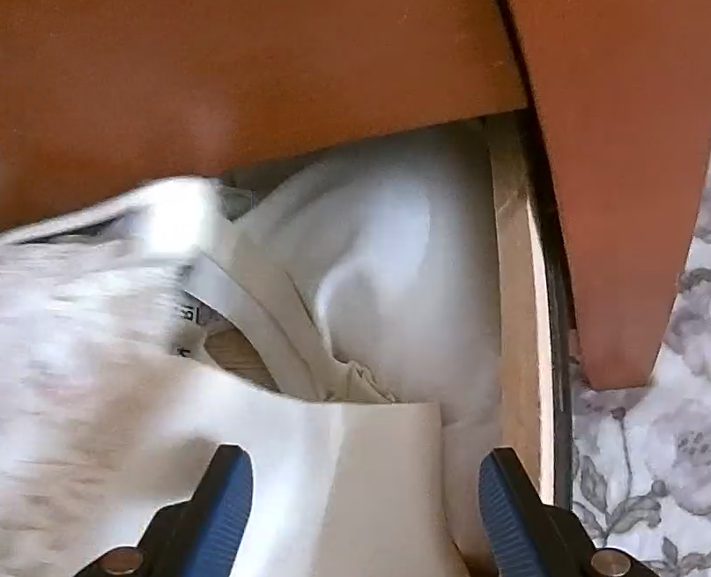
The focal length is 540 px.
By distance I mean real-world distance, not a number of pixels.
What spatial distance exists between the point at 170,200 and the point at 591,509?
1.226 ft

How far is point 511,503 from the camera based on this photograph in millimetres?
95

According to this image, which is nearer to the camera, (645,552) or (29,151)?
(29,151)

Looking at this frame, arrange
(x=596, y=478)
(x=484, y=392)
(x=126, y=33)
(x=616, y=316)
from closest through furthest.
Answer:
(x=126, y=33)
(x=484, y=392)
(x=616, y=316)
(x=596, y=478)

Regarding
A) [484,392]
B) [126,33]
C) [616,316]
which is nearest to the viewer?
[126,33]

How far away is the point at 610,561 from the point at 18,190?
0.253 m

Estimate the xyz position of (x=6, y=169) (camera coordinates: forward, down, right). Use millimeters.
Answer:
(195, -53, -150)

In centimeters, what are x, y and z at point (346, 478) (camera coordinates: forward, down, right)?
(16.5, 6.0, -0.3)

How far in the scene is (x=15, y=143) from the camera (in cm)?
18.0

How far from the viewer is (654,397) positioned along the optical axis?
385 millimetres

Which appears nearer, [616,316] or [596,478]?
[616,316]

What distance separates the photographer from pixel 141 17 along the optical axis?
133 mm

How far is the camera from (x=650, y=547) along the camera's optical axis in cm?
33.7

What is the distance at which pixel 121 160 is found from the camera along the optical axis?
194 mm

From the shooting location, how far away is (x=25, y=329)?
159 millimetres

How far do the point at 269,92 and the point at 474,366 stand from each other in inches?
4.54

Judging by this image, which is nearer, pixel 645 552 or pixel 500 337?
pixel 500 337

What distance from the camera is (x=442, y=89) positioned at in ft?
0.517

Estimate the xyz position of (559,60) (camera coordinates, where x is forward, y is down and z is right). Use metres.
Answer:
(0.132, -0.063, 0.055)

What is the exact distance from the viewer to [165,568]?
0.251 feet

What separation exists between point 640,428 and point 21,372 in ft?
1.365

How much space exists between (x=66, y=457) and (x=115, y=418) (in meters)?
0.023

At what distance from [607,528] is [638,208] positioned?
287 mm
